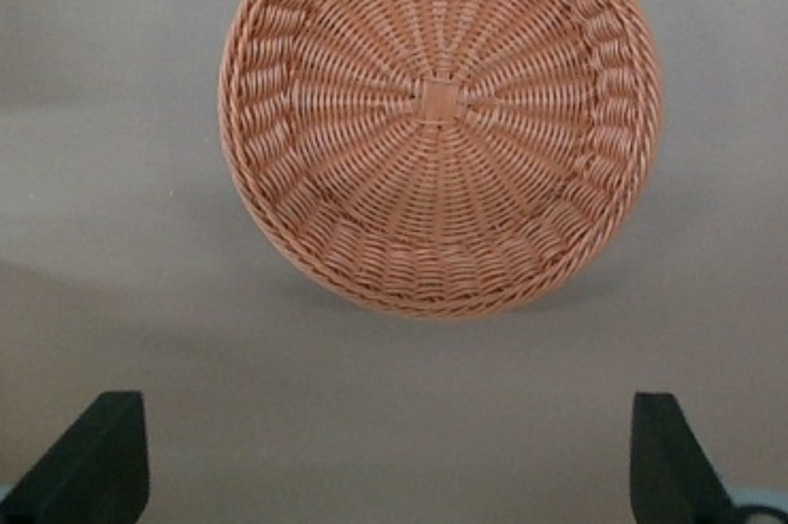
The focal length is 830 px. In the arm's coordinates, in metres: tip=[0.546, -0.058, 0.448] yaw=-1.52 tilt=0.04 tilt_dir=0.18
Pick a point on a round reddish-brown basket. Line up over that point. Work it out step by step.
Round reddish-brown basket: pixel (439, 71)
Going straight down, the gripper lands at: (440, 136)
Error right in the picture ≈ -0.001 m
Error up in the picture ≈ 0.046 m
Picture right, in the arm's axes = (cos(yaw), sin(yaw)) = (cos(-1.52), sin(-1.52)) = (0.051, -0.999)
Picture up, in the arm's axes = (-sin(yaw), cos(yaw)) = (0.999, 0.051)
Move = error right · picture right + error up · picture up = -0.001 · (0.051, -0.999) + 0.046 · (0.999, 0.051) = (0.046, 0.003) m
New position = tip + move = (0.546, -0.058) + (0.046, 0.003) = (0.592, -0.055) m
Length of the move = √(0.046² + 0.003²) = 0.046 m
Lined up already (within 0.02 m)? 0.046 ≥ 0.02, so no
